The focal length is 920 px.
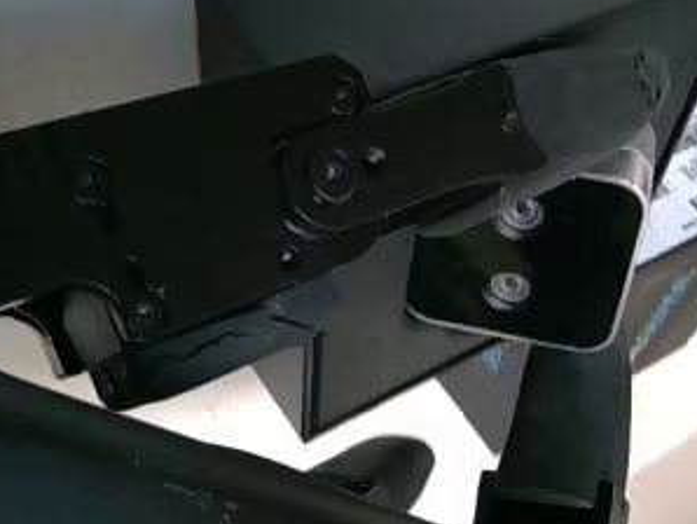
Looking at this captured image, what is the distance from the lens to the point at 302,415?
17.3 centimetres

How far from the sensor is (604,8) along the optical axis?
0.140 m

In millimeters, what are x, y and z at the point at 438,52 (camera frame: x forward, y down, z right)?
(130, -29, 13)

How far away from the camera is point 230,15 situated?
5.20 inches

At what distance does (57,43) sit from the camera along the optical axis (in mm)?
131

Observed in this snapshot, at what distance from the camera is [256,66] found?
0.423ft

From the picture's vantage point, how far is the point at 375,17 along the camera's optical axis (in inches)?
5.27

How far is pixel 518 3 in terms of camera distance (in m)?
0.139

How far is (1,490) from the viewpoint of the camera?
0.058 meters

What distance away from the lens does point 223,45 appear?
0.137 metres

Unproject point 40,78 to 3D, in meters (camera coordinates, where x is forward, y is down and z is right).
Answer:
(0.134, -0.026, -0.043)
